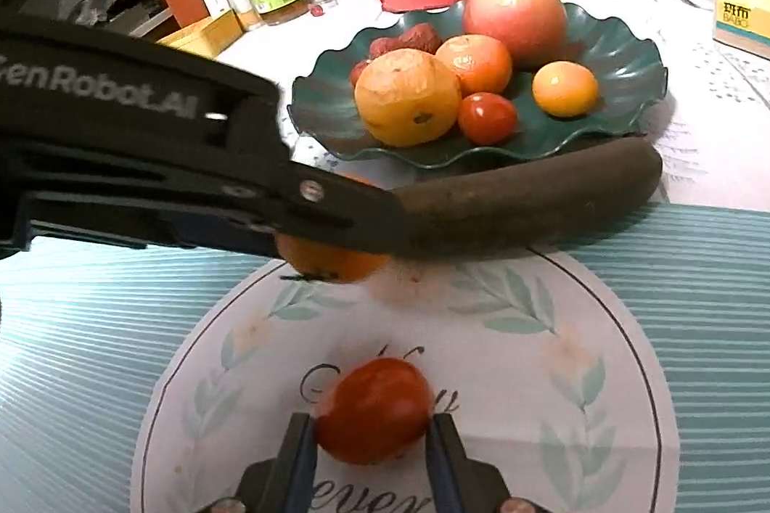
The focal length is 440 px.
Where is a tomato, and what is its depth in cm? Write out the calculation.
Position in the image: (374, 419)
Edge pixels: (327, 452), (421, 373)
Span in the image = √((421 - 327)² + (452 - 373)²) = 123 px
Actual span ≈ 3.4 cm
Depth = focal length × actual span / span in the image = 440 × 3.4 / 123 = 12.2 cm
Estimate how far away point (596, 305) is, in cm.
14.6
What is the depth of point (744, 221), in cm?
14.3
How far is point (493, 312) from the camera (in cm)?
15.8
